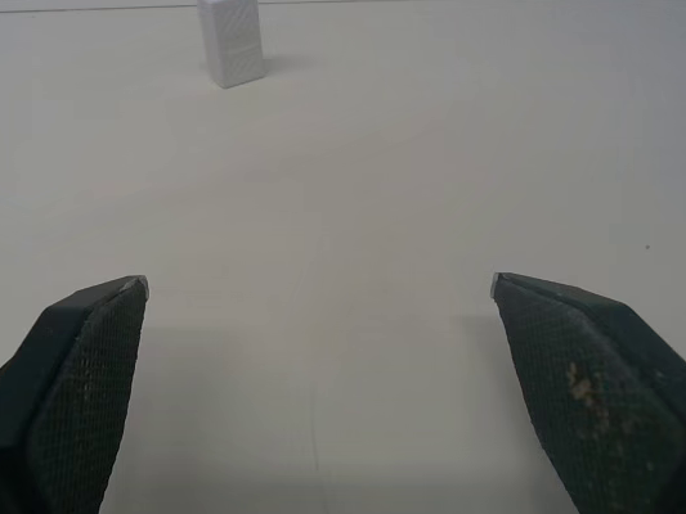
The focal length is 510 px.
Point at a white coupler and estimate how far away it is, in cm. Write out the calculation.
Pixel: (228, 35)
Edge pixels: (202, 39), (260, 30)
Apparent span = sqrt((260 - 202)**2 + (39 - 30)**2) = 59 px
Real span ~ 2.3 cm
Depth = focal length * real span / apparent span = 510 * 2.3 / 59 = 19.9 cm
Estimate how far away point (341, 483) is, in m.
0.092
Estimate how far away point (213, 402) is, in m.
0.103
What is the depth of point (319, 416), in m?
0.101
